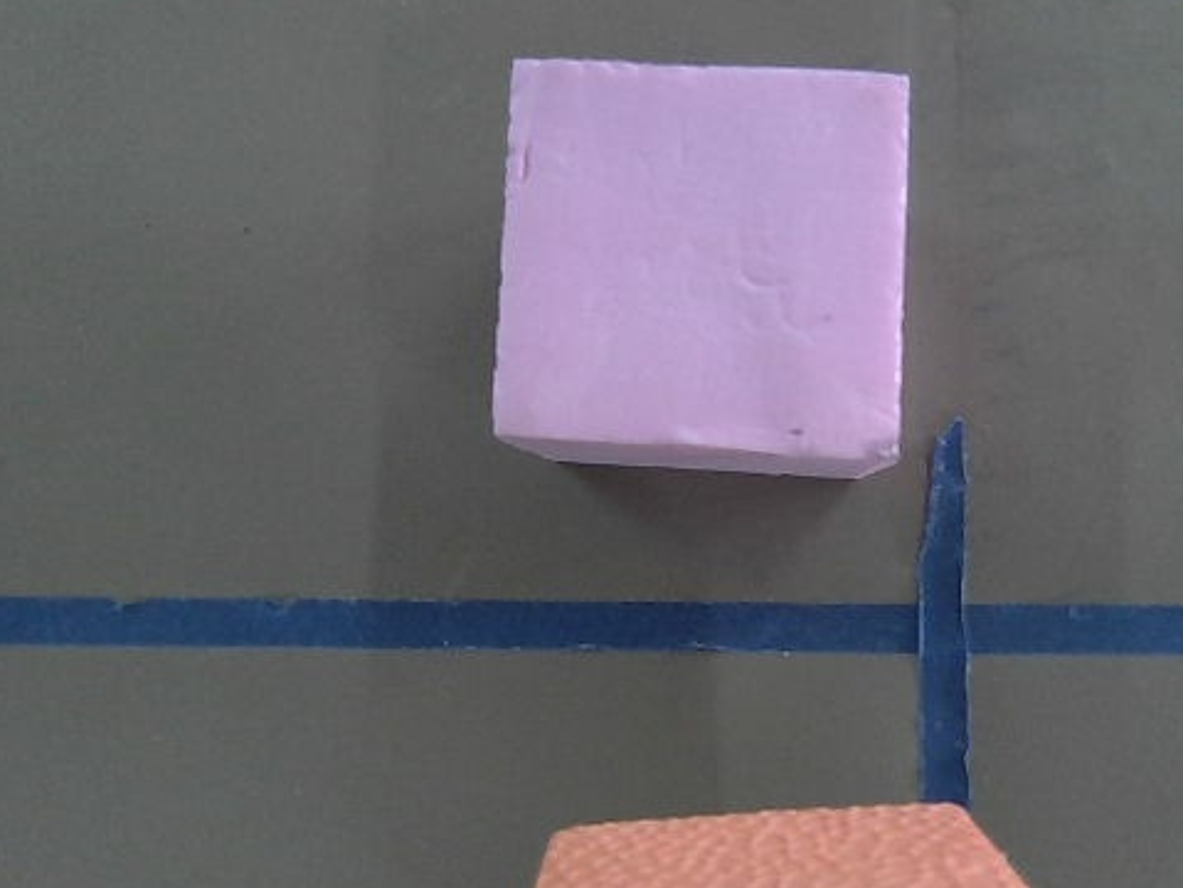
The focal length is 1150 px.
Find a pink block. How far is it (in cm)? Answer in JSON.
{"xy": [706, 245], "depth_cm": 17.5}
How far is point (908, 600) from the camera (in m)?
0.229
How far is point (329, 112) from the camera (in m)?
0.239
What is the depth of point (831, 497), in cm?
23.0
